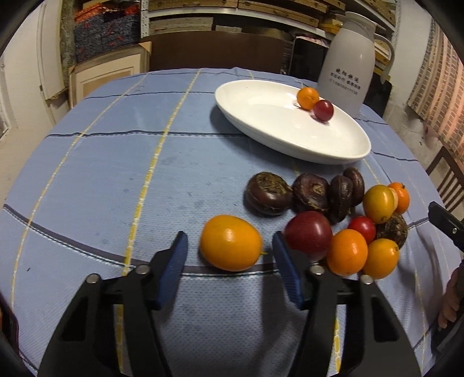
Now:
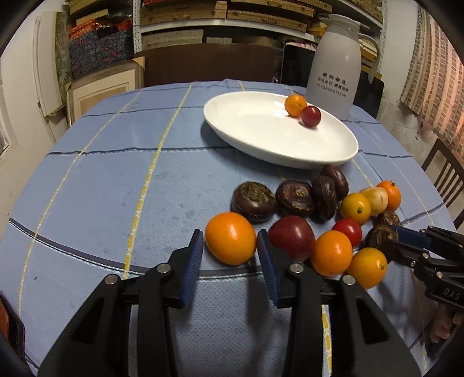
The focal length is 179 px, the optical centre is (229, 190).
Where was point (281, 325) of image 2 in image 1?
[293, 326]
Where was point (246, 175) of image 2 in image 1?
[259, 166]
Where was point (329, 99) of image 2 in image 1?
[340, 95]
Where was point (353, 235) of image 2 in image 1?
[367, 235]
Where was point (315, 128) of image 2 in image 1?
[327, 123]
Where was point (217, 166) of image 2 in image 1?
[228, 153]
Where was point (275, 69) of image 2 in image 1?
[284, 62]
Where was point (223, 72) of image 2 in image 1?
[231, 61]
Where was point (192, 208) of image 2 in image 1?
[202, 197]
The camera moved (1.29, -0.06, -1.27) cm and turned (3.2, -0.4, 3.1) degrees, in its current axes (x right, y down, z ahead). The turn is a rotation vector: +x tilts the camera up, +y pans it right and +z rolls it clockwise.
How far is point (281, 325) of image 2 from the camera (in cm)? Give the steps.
Match in image 1: (293, 326)
Lens distortion: too large to triangulate
Depth ≈ 9.8 cm
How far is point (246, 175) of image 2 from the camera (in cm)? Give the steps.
Match in image 1: (259, 166)
Lens distortion: small
Without the rotation = (259, 166) rotated by (-3.2, 0.4, -3.1) degrees = (259, 174)
Parallax in x = 259 - 246 = 13 px
Pixels from centre = 259 - 229 = 30 px
Depth = (focal length · move right - pixels from centre · move ahead) / parallax = (179 · 1.29 - 30 · (-1.27)) / 13 = (230.91 - (-38.1)) / 13 = 269.01 / 13 = 20.7 cm
